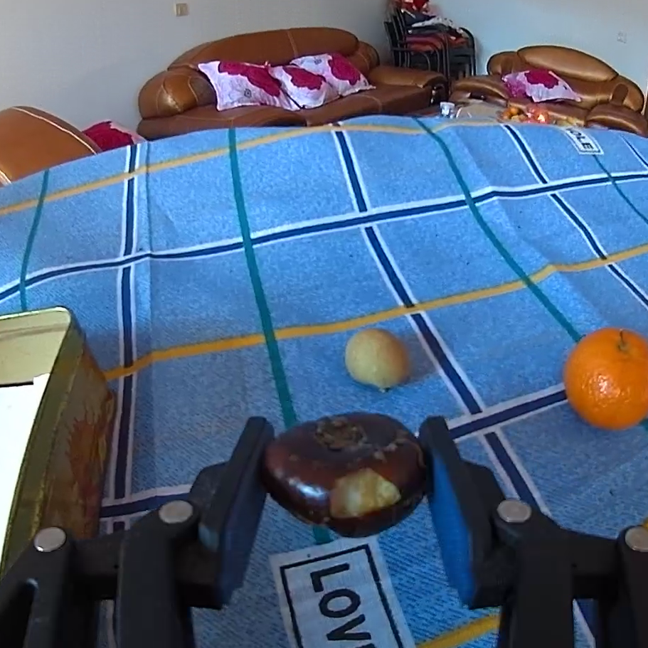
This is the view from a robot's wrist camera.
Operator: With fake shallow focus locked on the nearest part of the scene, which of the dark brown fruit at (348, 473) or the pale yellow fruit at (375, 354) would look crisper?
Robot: the dark brown fruit
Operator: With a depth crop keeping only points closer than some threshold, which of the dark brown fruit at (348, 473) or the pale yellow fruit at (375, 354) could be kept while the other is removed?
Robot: the dark brown fruit
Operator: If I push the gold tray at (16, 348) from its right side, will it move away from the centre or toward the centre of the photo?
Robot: away from the centre
